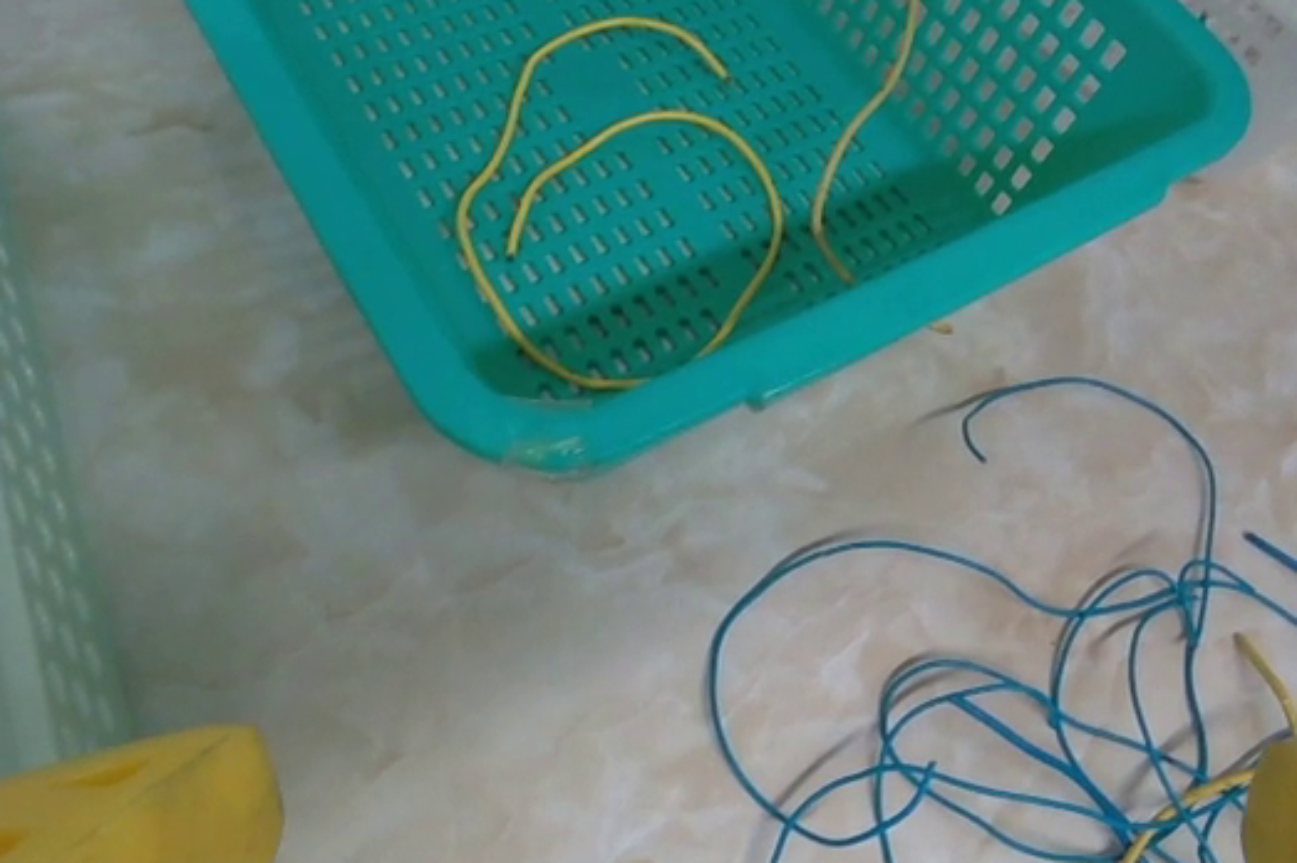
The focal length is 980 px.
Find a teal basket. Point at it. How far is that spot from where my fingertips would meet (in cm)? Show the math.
Where the fingertips would meet: at (763, 783), depth ≈ 9.4 cm
Teal basket: at (1065, 90), depth ≈ 33.3 cm
Ahead = object depth − fingertip depth = 33.3 − 9.4 = 23.9 cm
Right of the fingertips ≈ 10.6 cm
Down from the fingertips ≈ -15.0 cm
Straight-line distance = √(ahead² + right² + down²) = √(23.9² + 10.6² + (-15.0)²) = 30.1 cm
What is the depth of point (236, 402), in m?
0.301
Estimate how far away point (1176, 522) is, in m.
0.340
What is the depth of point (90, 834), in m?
0.070
